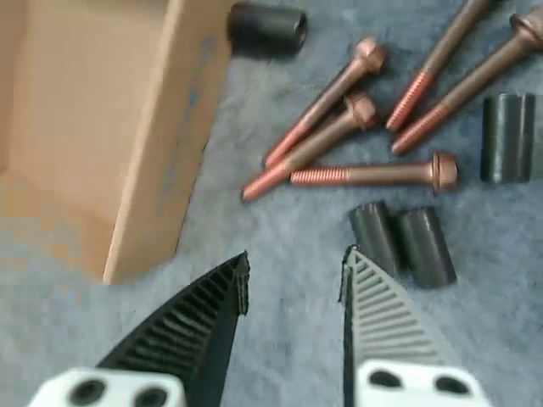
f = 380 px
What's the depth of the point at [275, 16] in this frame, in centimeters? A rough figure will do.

18 centimeters

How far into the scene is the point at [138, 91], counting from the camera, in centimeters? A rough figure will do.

22 centimeters

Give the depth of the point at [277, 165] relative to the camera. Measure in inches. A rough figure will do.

7 inches

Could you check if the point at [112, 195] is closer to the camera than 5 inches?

No

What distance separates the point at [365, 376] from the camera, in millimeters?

74 millimeters

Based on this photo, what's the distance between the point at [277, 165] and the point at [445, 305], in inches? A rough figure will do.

4 inches

